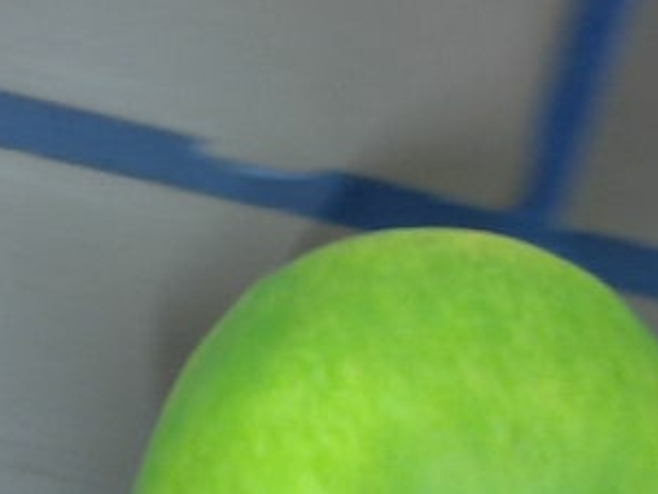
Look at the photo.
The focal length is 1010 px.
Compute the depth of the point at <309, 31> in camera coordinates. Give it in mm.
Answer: Approximately 179mm.
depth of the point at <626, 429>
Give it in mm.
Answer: About 119mm from the camera.
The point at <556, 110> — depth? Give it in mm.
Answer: Estimated at 183mm.
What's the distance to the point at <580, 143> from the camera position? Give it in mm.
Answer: Its depth is about 185mm.
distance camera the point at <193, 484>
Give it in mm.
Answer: Maybe 122mm.
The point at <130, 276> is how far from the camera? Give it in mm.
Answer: I'd say 191mm.
